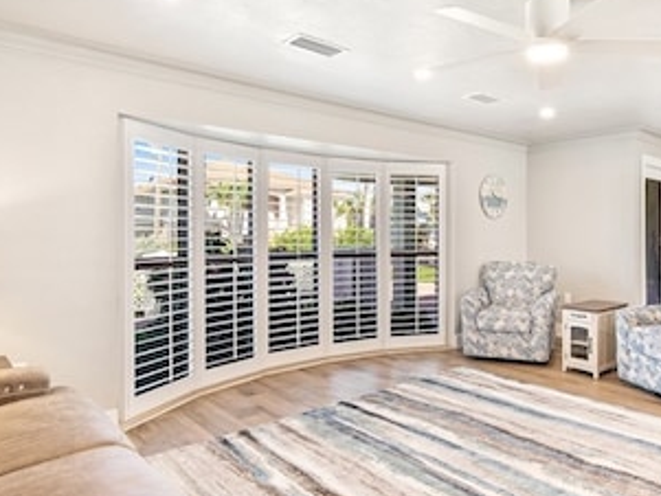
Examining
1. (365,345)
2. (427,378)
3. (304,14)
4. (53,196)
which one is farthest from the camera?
(365,345)

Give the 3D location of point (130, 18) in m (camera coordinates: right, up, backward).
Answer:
(-1.04, 1.26, -2.94)

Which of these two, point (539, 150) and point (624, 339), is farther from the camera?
point (539, 150)

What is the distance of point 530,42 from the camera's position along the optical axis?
7.52 feet

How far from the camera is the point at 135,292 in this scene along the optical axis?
366 centimetres

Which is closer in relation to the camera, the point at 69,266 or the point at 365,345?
the point at 69,266

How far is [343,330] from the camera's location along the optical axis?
5198 millimetres

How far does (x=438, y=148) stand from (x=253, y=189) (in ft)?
6.63

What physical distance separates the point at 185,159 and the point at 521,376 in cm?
327

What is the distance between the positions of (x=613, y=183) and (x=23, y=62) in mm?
5379

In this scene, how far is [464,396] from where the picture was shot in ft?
12.5

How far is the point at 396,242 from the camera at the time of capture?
210 inches

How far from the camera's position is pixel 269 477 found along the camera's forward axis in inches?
109

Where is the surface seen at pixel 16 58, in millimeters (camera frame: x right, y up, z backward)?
(-1740, 1102, -3216)

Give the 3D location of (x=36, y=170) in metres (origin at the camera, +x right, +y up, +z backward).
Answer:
(-1.66, 0.47, -3.29)

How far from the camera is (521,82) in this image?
12.2ft

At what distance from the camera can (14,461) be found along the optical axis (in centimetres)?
193

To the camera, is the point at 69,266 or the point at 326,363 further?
the point at 326,363

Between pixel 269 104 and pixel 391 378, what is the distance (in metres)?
2.51

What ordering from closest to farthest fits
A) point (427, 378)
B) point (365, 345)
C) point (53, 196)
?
point (53, 196), point (427, 378), point (365, 345)

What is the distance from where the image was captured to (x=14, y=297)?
10.7ft

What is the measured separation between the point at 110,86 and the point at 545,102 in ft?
11.1

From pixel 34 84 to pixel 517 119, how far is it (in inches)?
157
